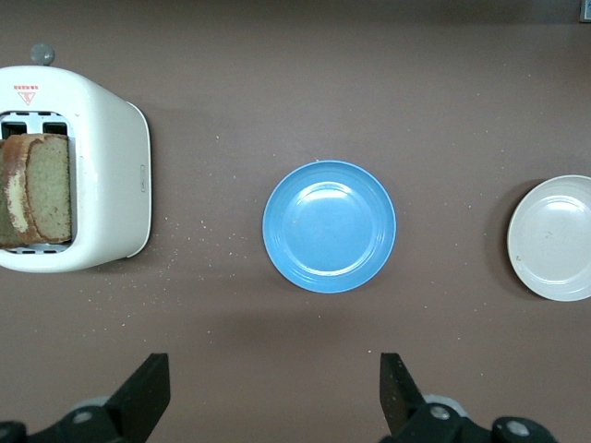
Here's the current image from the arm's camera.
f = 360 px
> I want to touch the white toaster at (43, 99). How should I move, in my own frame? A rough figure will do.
left by 26 centimeters; up by 18 centimeters; forward by 22 centimeters
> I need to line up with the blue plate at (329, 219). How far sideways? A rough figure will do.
right by 6 centimeters
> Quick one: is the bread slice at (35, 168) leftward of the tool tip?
yes
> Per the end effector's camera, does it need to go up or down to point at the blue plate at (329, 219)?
up
